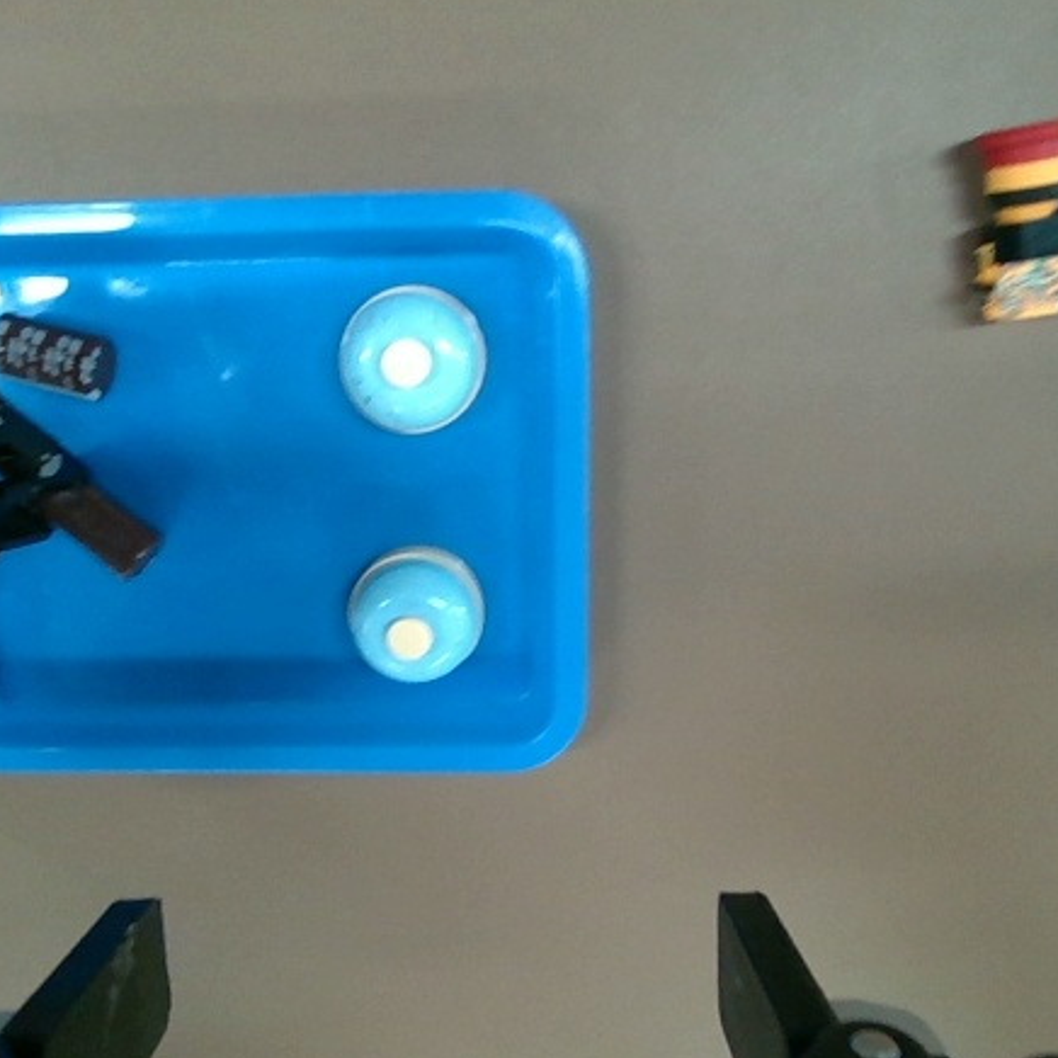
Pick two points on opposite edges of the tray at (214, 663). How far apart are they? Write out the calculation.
Real size ≈ 26.3 cm
Edges: (203, 200), (203, 770)
Apparent size = 770 − 200 = 570 px
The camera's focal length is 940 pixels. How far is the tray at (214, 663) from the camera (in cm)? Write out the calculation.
Depth = focal length × real size ÷ apparent size = 940 × 26.3 ÷ 570 = 43.4 cm
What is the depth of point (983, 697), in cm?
46.8
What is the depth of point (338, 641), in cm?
46.9
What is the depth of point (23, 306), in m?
0.428
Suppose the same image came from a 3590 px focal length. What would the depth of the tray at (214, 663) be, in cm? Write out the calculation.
Depth = focal length × real size ÷ apparent size = 3590 × 26.3 ÷ 570 = 165.6 cm
